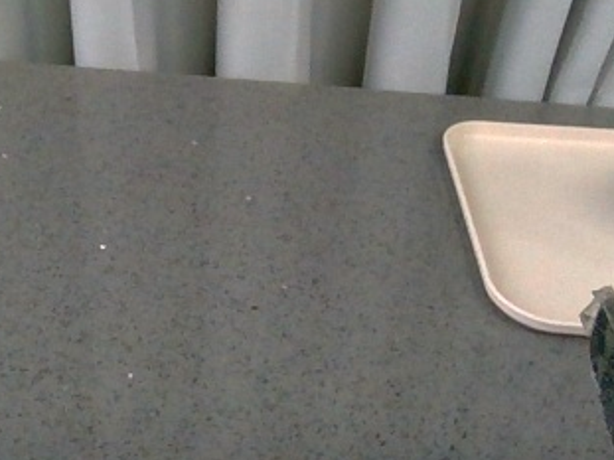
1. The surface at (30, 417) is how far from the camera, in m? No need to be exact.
Depth: 0.38 m.
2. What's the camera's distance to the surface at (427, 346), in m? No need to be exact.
Somewhere near 0.45 m.
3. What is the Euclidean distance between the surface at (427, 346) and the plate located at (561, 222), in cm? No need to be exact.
They're about 16 cm apart.
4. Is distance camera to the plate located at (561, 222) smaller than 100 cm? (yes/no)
yes
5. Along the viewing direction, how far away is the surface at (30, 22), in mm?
The camera is 687 mm from the surface at (30, 22).
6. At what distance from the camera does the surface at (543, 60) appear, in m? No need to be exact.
It's roughly 0.68 m from the lens.
